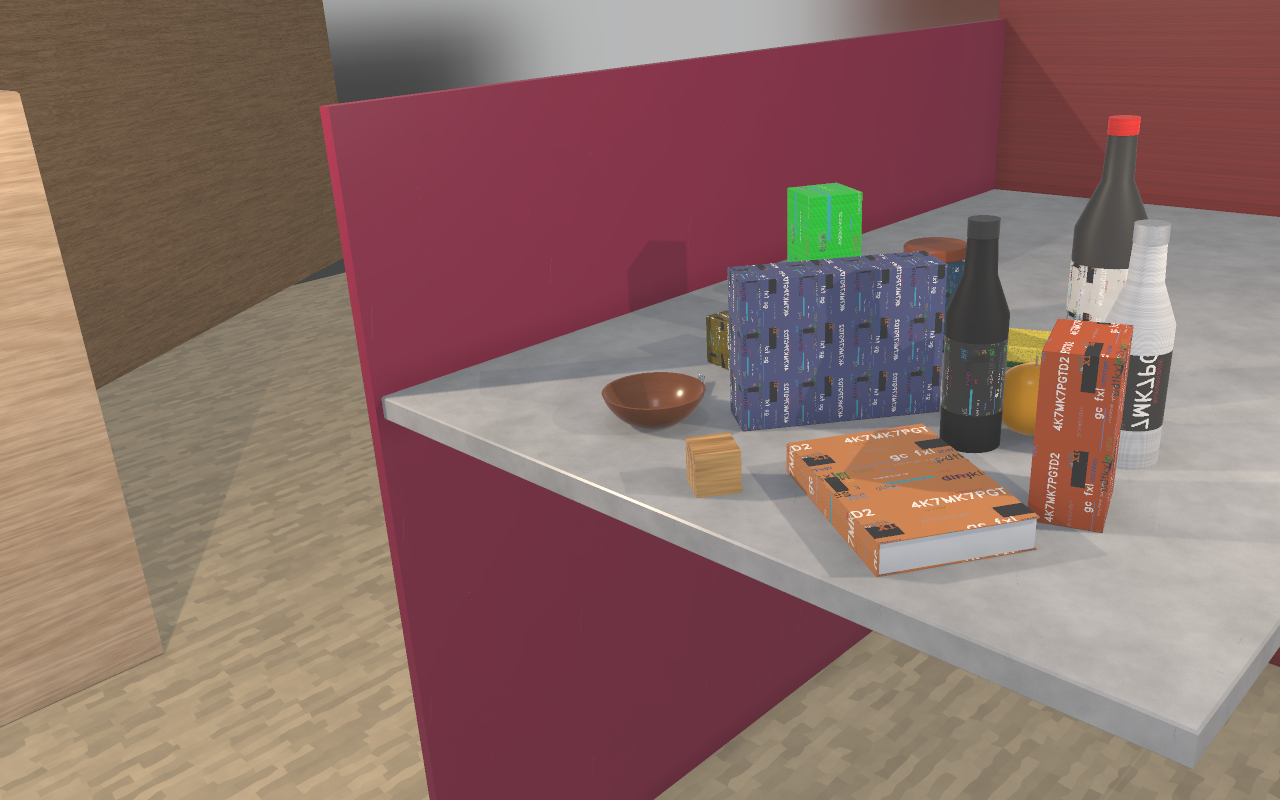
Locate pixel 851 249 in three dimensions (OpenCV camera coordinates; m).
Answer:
(0.265, -0.188, 1.326)

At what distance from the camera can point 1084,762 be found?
1933mm

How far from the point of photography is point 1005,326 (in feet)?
3.35

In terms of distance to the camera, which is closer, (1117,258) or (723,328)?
(1117,258)

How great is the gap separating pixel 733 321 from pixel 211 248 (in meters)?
4.26

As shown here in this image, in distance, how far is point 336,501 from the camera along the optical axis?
3101 millimetres

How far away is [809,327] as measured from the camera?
1.11m

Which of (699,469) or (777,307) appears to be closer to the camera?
(699,469)

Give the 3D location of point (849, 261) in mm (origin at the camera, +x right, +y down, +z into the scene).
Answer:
(224, -148, 1131)

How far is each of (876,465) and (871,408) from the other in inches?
7.30

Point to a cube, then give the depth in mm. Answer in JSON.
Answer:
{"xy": [713, 465], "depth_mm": 993}

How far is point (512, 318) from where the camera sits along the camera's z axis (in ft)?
4.66

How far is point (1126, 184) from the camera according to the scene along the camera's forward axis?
1100 millimetres

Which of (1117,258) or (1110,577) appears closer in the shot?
(1110,577)

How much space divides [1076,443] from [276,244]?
503.5 centimetres

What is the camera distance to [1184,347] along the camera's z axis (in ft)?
4.31

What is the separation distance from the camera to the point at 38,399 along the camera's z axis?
2.10 metres

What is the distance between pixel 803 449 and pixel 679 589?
0.85 metres

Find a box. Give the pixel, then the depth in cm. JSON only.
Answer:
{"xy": [1079, 422], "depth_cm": 87.7}
